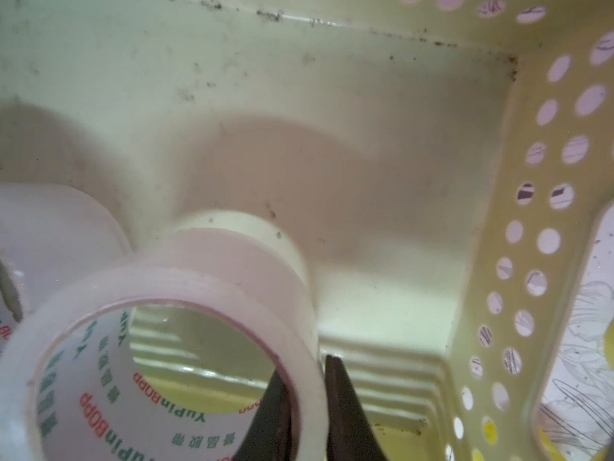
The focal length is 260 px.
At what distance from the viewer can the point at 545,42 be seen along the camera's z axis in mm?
105

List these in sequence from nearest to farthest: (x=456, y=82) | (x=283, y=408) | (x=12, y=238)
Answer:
(x=283, y=408), (x=12, y=238), (x=456, y=82)

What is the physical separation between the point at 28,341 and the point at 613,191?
169 millimetres

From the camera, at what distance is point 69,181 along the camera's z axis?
0.450ft

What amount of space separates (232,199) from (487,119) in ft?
0.418

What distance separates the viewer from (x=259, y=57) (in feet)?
0.396

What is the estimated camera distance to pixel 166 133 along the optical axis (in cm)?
12.9

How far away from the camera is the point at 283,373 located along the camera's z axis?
6.9cm

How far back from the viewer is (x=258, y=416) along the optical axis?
0.230 ft

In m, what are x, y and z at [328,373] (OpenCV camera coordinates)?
(0.007, 0.044, 0.086)

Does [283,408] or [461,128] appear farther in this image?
[461,128]

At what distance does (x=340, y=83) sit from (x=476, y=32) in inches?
2.42

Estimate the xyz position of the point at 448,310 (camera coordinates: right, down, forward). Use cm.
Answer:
(7.4, 3.9, 13.5)

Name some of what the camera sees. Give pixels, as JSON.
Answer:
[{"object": "wide roll", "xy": [155, 287]}]

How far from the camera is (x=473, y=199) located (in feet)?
0.412

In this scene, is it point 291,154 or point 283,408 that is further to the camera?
point 291,154

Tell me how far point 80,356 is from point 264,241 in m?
0.079

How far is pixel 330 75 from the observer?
0.120 metres
